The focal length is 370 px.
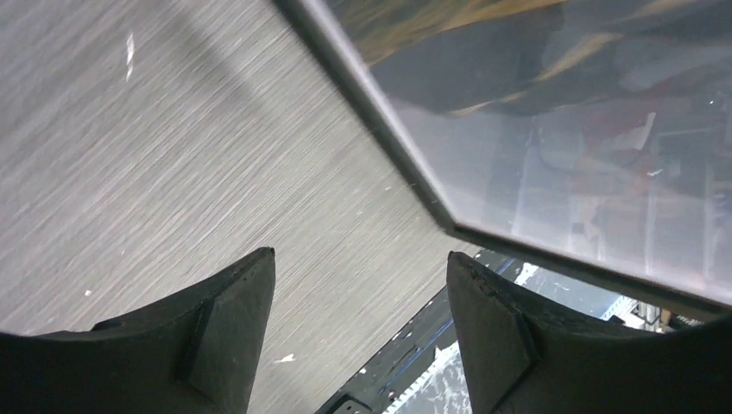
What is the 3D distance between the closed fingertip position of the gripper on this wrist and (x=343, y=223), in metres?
0.186

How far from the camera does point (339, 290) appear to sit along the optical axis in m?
0.369

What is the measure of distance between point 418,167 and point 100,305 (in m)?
0.271

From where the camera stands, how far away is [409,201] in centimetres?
36.4

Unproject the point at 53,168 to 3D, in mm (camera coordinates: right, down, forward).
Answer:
(-180, -23, 212)

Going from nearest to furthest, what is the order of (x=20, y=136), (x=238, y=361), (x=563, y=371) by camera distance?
1. (x=563, y=371)
2. (x=238, y=361)
3. (x=20, y=136)

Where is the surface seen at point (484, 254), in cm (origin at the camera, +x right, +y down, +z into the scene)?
(14.8, 5.6, 46.5)

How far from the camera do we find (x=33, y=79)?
0.192 metres

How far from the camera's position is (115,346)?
0.054 meters

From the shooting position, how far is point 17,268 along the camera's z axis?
0.737 feet

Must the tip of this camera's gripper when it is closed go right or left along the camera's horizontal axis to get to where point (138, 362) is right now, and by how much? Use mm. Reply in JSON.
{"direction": "left", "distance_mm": 34}

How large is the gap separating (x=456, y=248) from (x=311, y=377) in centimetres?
21.6

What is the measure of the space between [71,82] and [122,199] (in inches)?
2.87

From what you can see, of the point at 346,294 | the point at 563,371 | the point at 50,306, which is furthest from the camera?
the point at 346,294

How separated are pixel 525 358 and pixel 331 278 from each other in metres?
0.290

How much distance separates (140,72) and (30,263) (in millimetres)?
136

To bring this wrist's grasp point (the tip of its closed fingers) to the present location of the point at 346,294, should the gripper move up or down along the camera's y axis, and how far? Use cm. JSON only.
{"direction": "down", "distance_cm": 6.8}

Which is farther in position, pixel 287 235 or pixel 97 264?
pixel 287 235

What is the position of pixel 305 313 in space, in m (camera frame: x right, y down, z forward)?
(-0.058, 0.100, 0.359)

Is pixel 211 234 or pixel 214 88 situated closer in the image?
pixel 214 88

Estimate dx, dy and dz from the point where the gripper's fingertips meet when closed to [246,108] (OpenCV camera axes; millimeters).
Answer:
(-78, -86, 102)

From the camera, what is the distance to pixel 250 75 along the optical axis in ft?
0.800

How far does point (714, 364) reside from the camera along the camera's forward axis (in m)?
0.039

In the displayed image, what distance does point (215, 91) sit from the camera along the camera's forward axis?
0.238 meters

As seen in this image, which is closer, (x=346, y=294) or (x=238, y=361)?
(x=238, y=361)

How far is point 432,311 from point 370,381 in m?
0.115

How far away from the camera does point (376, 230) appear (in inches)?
14.16
